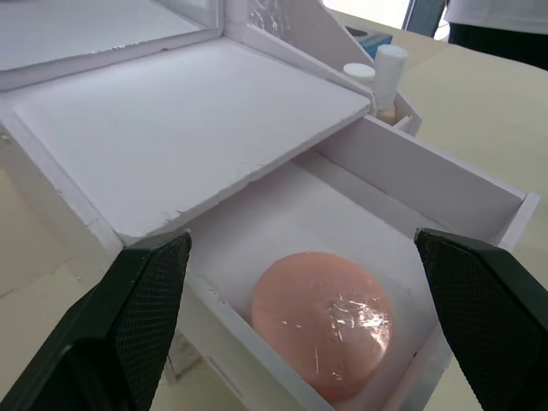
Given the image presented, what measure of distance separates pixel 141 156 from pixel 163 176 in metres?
0.018

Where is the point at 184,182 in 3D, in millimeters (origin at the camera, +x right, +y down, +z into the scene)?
(-33, -7, 130)

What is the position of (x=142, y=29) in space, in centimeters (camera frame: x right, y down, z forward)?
(-8.0, -10.7, 21.0)

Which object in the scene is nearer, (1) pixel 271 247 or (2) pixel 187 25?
(1) pixel 271 247

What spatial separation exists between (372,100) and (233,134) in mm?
88

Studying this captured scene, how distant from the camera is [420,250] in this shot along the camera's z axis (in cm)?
9.9

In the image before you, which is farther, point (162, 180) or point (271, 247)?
point (271, 247)

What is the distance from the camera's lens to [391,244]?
0.173 metres

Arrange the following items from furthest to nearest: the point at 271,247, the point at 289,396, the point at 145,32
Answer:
the point at 145,32
the point at 271,247
the point at 289,396

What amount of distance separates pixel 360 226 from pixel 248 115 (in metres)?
0.083

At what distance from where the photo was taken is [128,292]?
62mm

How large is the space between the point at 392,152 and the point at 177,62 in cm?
13.9

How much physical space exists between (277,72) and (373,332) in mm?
159

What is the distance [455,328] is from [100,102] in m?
0.177

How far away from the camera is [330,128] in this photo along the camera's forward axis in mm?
171

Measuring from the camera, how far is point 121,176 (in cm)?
13.0

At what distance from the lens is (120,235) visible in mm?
107

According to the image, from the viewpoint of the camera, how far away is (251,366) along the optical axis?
0.100 metres

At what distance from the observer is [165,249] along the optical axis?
81 mm

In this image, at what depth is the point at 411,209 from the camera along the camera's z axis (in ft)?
0.630

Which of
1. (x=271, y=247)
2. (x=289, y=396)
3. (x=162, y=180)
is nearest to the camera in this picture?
(x=289, y=396)

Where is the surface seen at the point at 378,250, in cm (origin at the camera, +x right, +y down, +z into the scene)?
(5.5, 2.5, 17.0)

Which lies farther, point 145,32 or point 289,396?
point 145,32
